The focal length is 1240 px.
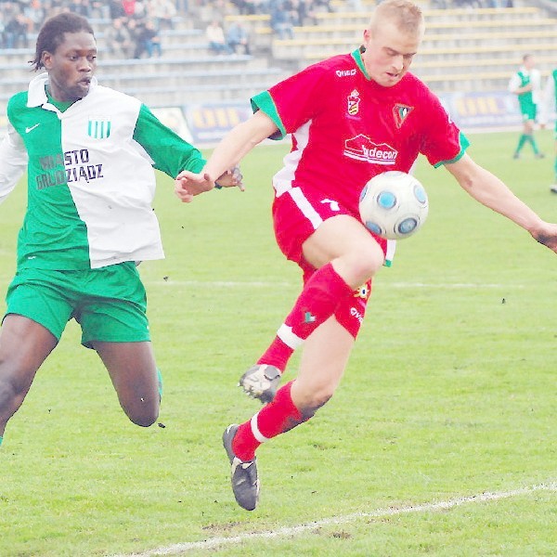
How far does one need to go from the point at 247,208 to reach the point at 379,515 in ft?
45.4

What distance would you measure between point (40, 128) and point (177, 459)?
2039mm

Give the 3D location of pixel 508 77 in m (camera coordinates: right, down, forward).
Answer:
(7.25, -6.34, 39.06)

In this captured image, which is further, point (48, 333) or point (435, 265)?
point (435, 265)

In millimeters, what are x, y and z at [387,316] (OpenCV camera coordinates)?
(942, 325, 10688)

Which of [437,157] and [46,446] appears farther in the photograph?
[46,446]

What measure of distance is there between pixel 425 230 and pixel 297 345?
36.2 feet

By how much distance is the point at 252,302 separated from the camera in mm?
11438

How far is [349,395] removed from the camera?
802 cm

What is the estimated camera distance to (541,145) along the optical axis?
99.6ft

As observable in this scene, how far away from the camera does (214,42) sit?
3575cm

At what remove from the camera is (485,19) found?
41.6 m

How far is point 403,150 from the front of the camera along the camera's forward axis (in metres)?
5.60

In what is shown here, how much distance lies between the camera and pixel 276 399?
17.9 ft

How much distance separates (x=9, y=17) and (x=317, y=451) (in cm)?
2779

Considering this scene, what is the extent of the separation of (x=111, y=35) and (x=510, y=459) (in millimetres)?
29393

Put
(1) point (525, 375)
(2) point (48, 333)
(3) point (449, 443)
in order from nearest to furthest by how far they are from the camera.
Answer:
(2) point (48, 333), (3) point (449, 443), (1) point (525, 375)

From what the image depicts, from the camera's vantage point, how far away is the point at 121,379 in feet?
18.1

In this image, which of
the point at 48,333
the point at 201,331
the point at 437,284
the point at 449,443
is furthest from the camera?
the point at 437,284

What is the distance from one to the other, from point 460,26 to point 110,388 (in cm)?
3401

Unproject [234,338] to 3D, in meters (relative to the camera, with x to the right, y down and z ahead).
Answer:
(-0.35, 0.48, 9.93)

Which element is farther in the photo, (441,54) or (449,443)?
(441,54)

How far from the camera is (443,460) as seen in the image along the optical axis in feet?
20.9
